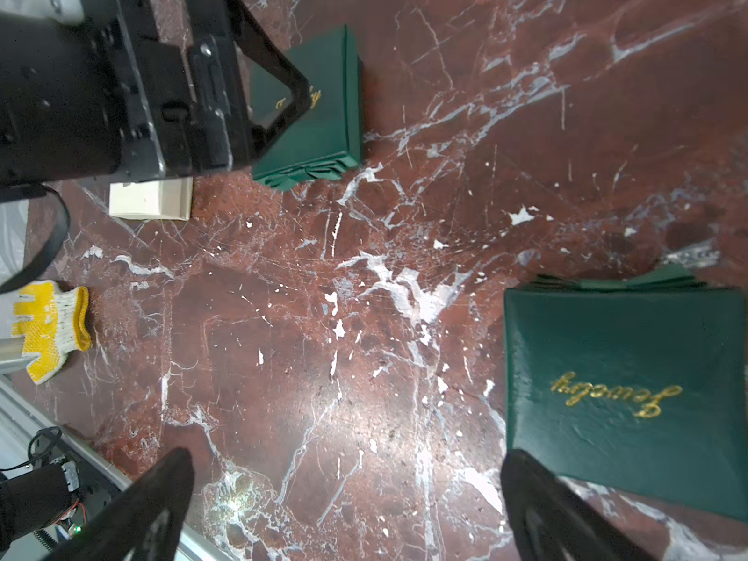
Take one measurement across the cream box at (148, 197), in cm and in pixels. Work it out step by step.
True span: about 9.0 cm
Opposite edges: (109, 197), (192, 199)
Span in pixels = sqrt((192 - 109)^2 + (199 - 197)^2) = 83 px
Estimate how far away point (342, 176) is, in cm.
24.9
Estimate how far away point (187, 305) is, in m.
0.329
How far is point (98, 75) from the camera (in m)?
0.129
